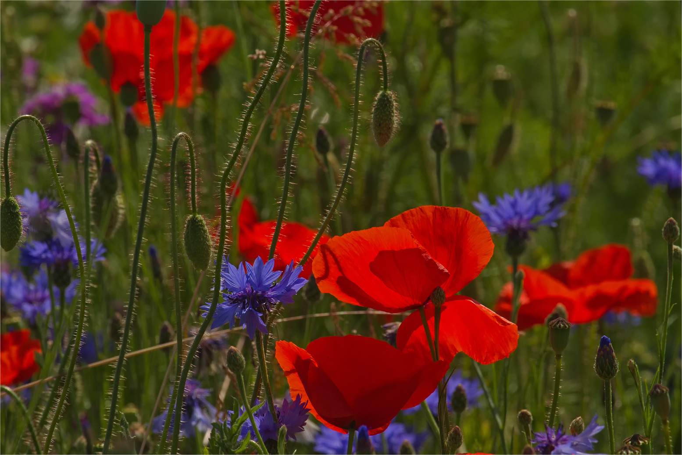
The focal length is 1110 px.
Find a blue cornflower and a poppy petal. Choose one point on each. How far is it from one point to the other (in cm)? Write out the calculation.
Blue cornflower: pixel (254, 293), depth ≈ 38.7 cm
Poppy petal: pixel (378, 270), depth ≈ 38.9 cm
Gap in the image plane ≈ 4.4 cm
Depth gap = 38.9 - 38.7 = 0.2 cm
Total distance = √(gap in the image plane² + depth gap²) = √(4.4² + 0.2²) = 4.4 cm
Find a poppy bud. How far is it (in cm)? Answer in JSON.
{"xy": [384, 116], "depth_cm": 41.5}
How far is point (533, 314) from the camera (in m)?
0.527
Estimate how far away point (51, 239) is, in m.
0.535
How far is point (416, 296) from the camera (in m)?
0.394
